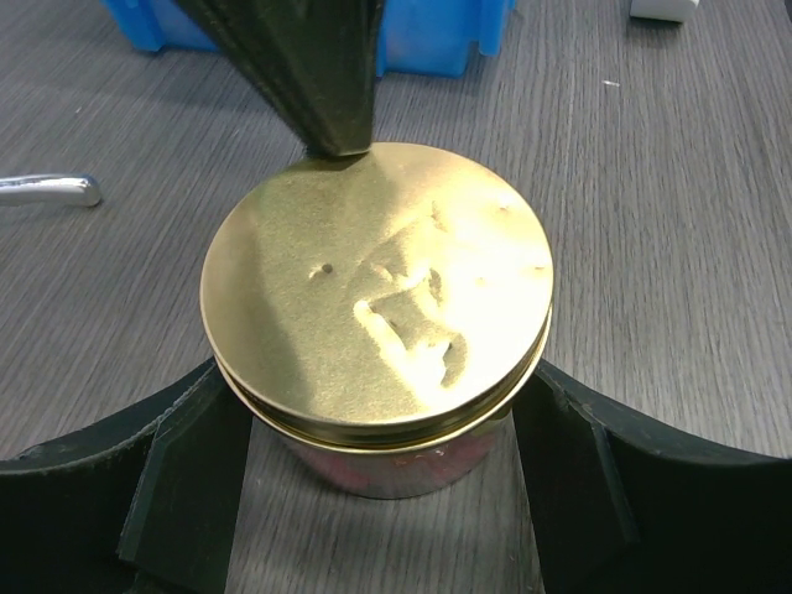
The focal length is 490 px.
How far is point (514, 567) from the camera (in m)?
0.135
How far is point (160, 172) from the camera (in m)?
0.228
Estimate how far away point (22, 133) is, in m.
0.250
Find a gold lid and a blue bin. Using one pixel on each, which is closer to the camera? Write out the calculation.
Gold lid: at (378, 284), depth ≈ 10.7 cm
Blue bin: at (427, 36), depth ≈ 23.6 cm
Depths: 10.7 < 23.6
Closer: gold lid
